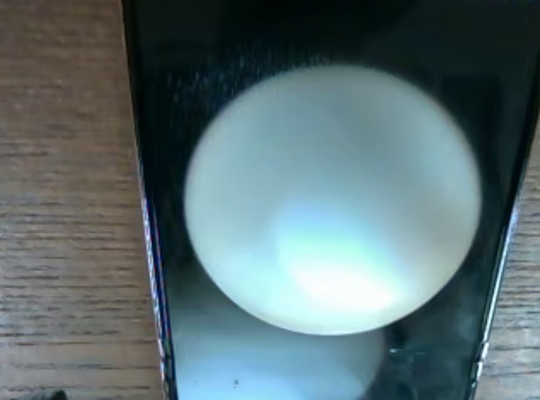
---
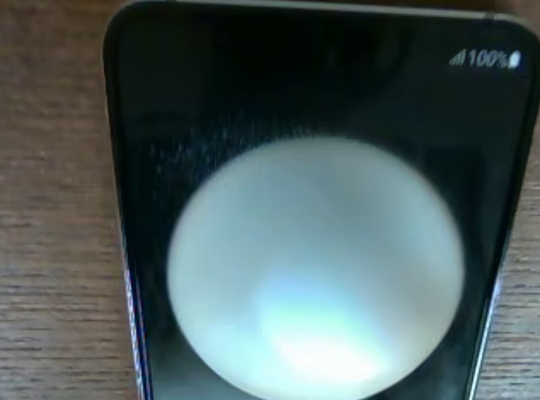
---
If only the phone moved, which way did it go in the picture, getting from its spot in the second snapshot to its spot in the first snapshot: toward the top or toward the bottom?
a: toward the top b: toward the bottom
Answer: a
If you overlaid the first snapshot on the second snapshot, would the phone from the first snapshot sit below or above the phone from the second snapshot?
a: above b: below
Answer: a
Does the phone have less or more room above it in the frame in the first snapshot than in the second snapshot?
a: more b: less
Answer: b
